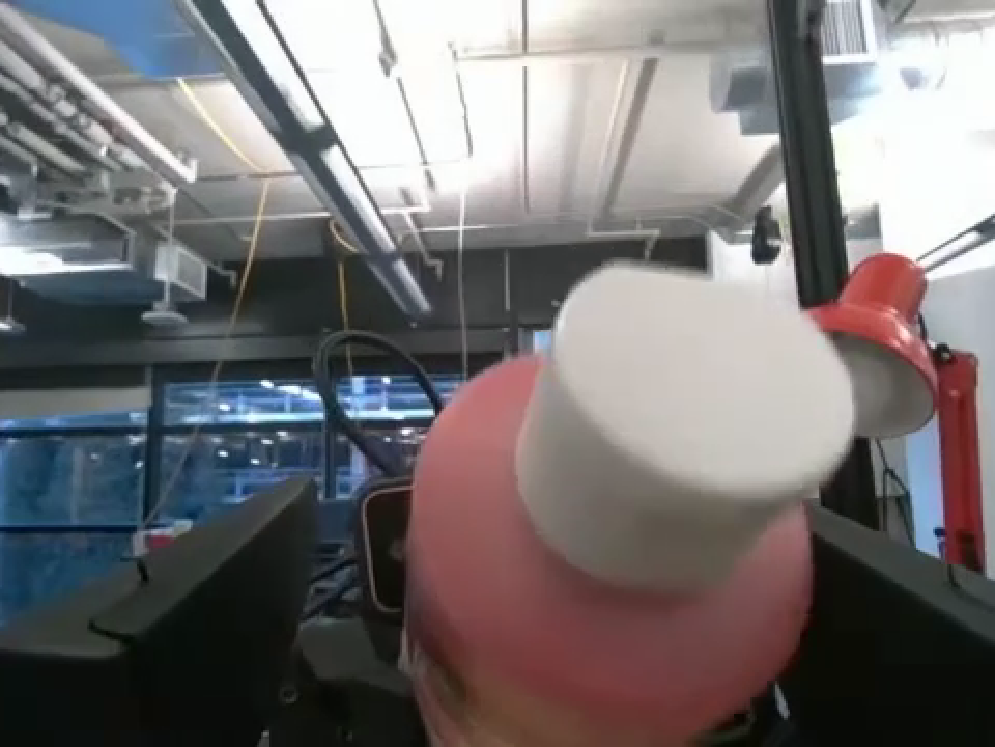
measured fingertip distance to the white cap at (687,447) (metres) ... 0.06
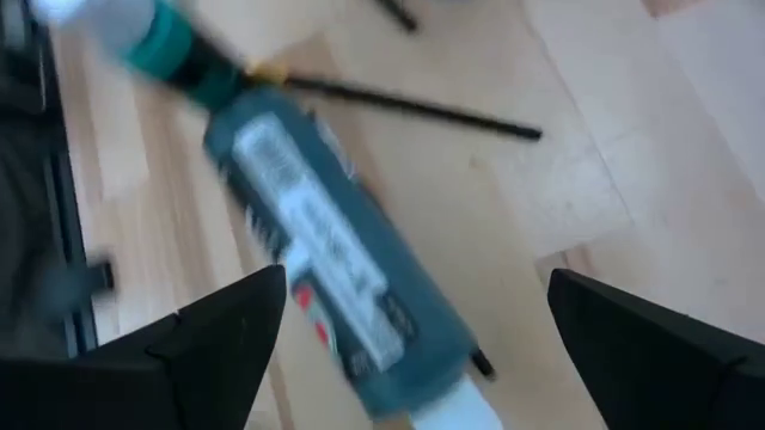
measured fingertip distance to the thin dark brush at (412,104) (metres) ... 0.11
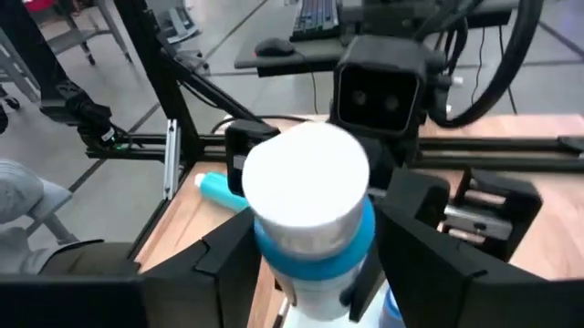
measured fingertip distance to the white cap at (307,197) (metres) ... 0.05
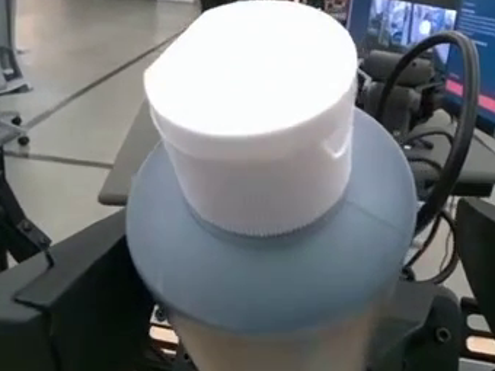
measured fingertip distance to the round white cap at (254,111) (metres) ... 0.06
